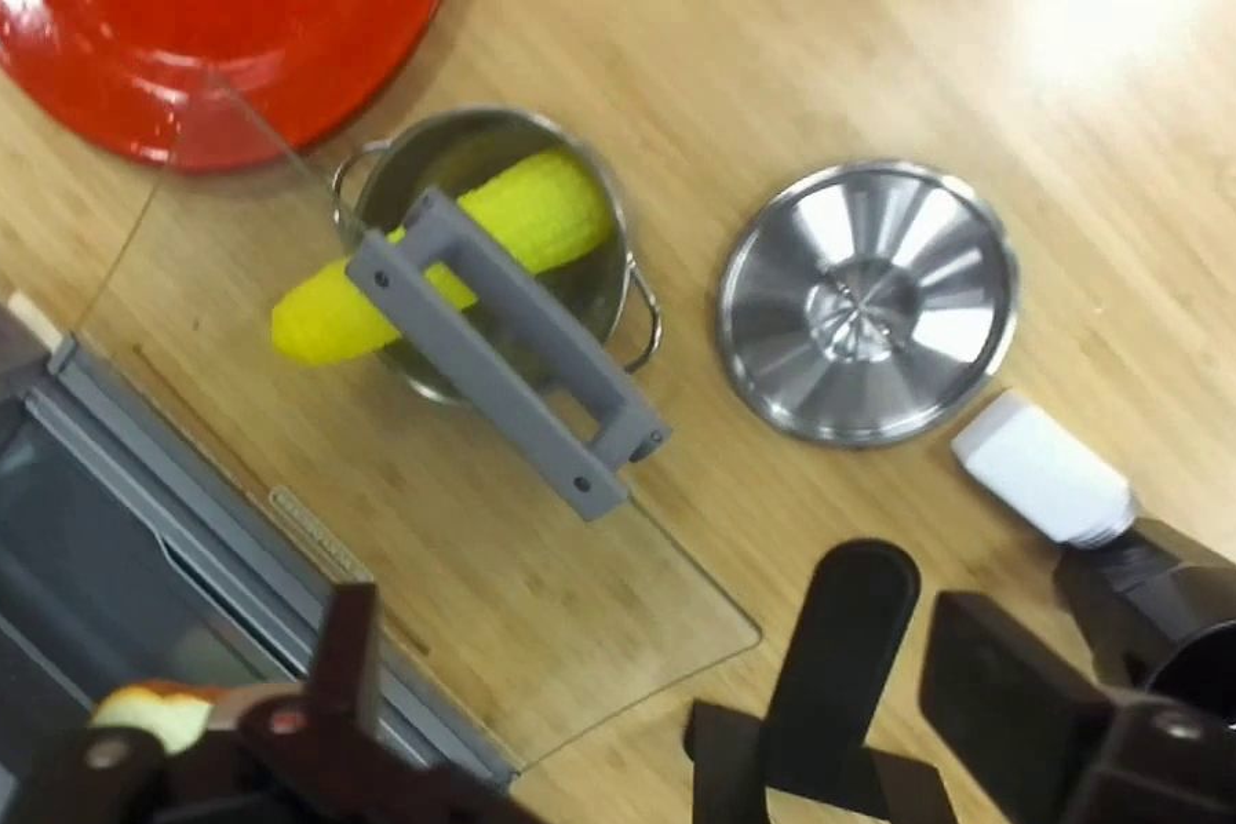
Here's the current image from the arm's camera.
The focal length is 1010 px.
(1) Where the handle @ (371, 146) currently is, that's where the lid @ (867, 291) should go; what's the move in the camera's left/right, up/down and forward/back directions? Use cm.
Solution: Left 21.2 cm, up 7.3 cm, forward 3.4 cm.
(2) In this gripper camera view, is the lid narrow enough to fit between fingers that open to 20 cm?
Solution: Yes.
